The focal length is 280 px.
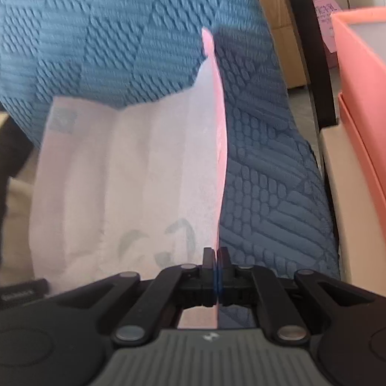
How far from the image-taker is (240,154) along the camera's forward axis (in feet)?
0.88

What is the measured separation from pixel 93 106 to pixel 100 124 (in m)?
0.03

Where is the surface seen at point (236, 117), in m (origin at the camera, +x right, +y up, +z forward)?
(0.046, 0.081, 0.287)

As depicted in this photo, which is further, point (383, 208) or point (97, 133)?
point (97, 133)

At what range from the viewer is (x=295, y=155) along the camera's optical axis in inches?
9.81

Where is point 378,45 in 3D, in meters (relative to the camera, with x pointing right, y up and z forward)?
(0.170, 0.141, 0.188)

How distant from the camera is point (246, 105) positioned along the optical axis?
280 millimetres

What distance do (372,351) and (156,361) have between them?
0.05 meters

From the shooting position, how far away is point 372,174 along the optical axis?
19.0cm

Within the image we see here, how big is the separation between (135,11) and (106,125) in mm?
148

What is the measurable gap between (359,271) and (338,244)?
0.03m

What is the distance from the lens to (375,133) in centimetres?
16.5

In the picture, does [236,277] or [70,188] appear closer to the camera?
[236,277]

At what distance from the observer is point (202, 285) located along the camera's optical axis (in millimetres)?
94

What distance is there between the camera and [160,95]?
30.5 centimetres

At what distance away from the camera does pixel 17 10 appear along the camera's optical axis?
232 mm

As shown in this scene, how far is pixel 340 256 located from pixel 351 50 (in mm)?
169

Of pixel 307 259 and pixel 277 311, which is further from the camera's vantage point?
pixel 307 259

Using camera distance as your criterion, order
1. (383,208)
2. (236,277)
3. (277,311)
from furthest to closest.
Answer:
(383,208)
(236,277)
(277,311)

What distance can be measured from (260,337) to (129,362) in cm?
2.9

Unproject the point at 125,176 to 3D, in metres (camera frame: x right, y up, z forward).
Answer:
(-0.077, 0.019, 0.309)

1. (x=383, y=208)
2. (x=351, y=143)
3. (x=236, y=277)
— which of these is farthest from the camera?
(x=351, y=143)

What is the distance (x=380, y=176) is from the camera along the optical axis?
175mm
